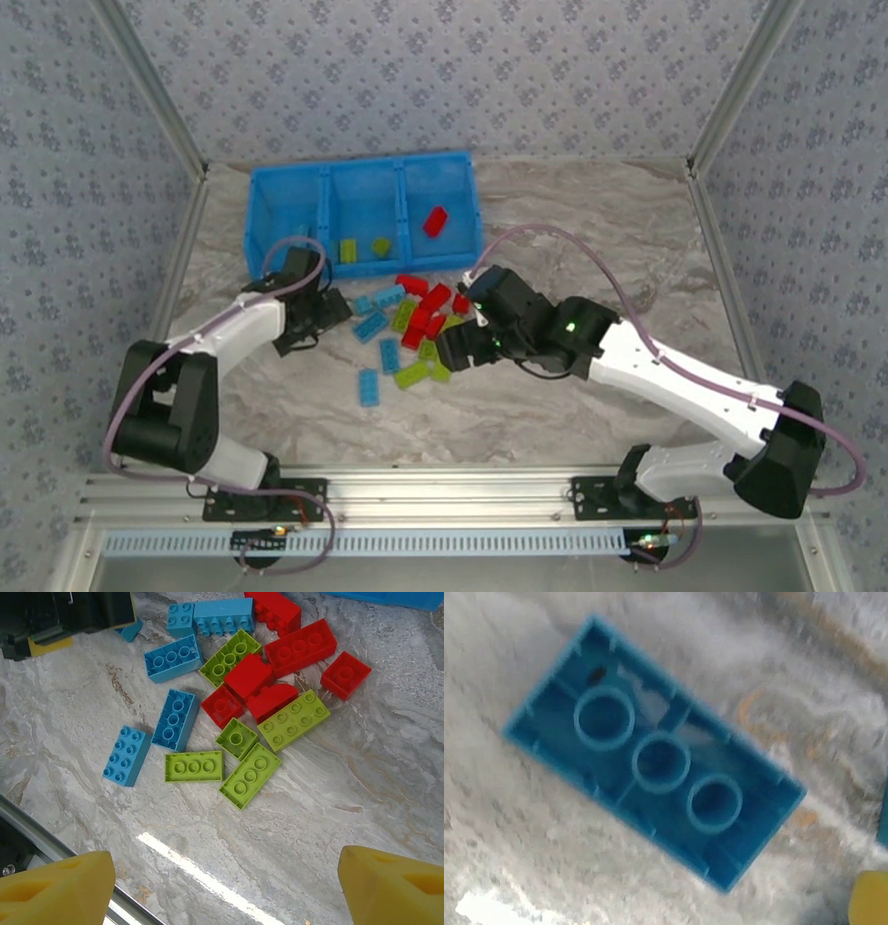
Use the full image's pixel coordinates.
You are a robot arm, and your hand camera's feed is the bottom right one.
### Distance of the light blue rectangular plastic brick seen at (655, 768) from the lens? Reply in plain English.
The camera is 108 mm from the light blue rectangular plastic brick seen at (655, 768).

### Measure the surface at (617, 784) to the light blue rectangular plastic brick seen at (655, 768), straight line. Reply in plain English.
approx 11 mm

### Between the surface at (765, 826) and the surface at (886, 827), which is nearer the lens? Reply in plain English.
It's the surface at (765, 826).

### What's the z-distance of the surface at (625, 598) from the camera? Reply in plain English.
Roughly 112 mm from the viewpoint.

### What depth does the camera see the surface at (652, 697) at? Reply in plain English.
I'd say 118 mm.

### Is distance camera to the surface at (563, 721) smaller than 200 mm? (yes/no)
yes

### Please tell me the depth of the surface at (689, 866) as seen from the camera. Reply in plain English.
It's roughly 106 mm from the lens.

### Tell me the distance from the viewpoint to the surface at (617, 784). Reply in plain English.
It's roughly 113 mm from the lens.

